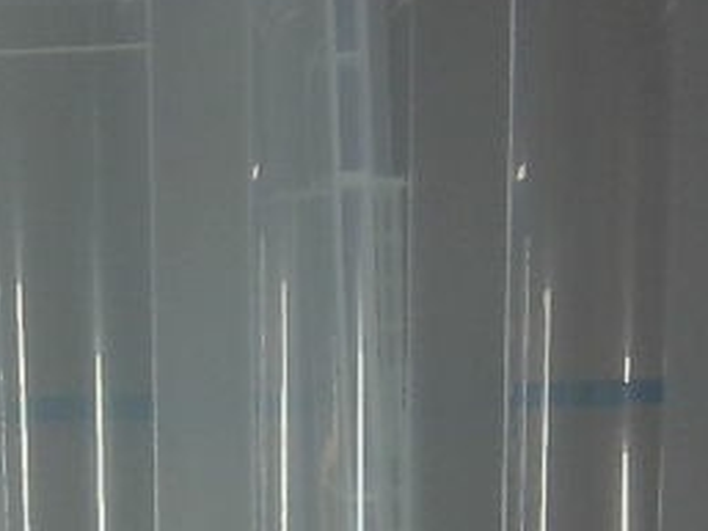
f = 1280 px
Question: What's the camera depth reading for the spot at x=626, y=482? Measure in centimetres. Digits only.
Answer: 50.0

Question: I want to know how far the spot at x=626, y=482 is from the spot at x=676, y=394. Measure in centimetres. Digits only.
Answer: 3.9

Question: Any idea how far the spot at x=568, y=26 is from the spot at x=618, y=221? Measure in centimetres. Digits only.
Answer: 7.5

